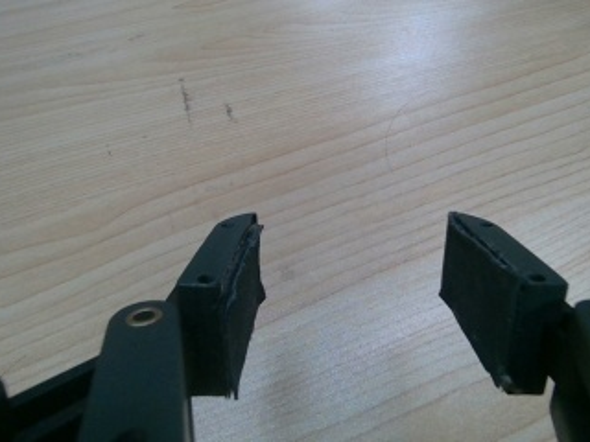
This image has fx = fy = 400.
Prompt: Along the viewing direction, how far away is the spot at (273, 395) in inches? Write numbers in words.
Response: five inches

Prompt: What's the distance to the spot at (159, 58) from the camera position in inches? Write numbers in words.
Response: ten inches

Prompt: The spot at (460, 192): less than 10 inches from camera? (yes/no)
Response: yes

Prompt: Camera-to-spot at (362, 196) range in inches? Write numbers in words.
Response: seven inches

Prompt: Compute the depth of the spot at (319, 116) in camera coordinates. Use inches. Write numbers in words.
Response: eight inches

Prompt: In this picture, how far from the camera is the spot at (354, 91) in inches? Write numbers in words.
Response: nine inches

Prompt: Quick sanity check: the spot at (583, 330) more than 1.5 inches out from the camera? (yes/no)
Response: yes

